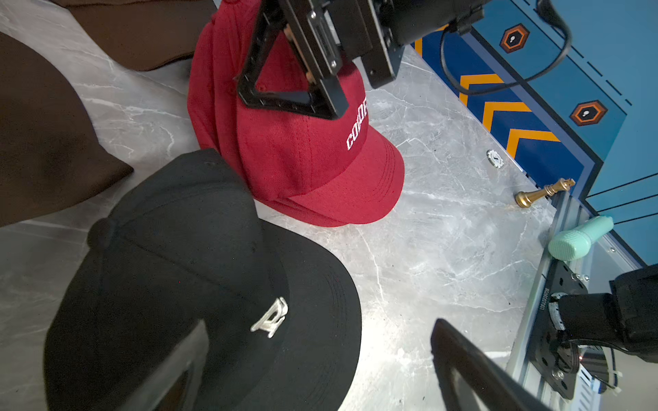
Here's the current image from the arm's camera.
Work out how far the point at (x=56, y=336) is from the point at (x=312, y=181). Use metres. 0.185 m
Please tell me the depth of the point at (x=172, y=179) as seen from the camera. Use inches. 6.0 in.
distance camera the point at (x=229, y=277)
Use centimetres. Around 13.5 cm.
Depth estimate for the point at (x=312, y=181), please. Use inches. Depth: 8.7 in.
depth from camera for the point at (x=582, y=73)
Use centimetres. Roughly 43.1 cm.
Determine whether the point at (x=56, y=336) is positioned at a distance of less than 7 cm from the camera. no
